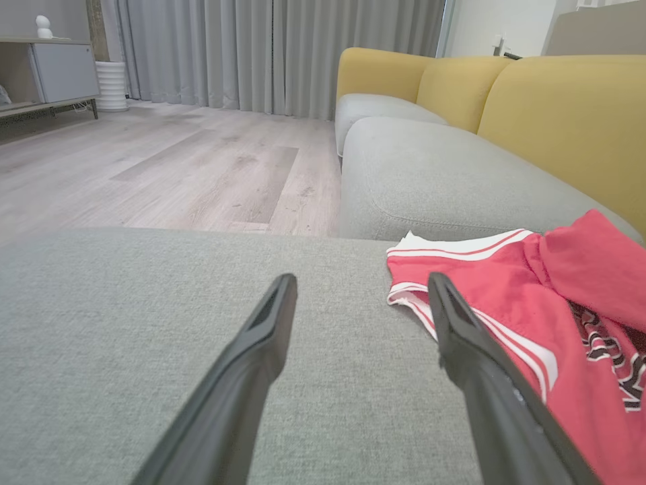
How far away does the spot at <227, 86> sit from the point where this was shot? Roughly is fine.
The depth is 338 centimetres.
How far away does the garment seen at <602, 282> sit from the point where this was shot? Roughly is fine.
The depth is 20 centimetres.
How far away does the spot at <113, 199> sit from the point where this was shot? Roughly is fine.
The depth is 131 centimetres.
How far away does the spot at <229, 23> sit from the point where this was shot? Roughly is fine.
The depth is 315 centimetres.
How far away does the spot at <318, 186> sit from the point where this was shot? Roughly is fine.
The depth is 162 centimetres.
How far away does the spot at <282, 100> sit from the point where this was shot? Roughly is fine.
The depth is 343 centimetres.
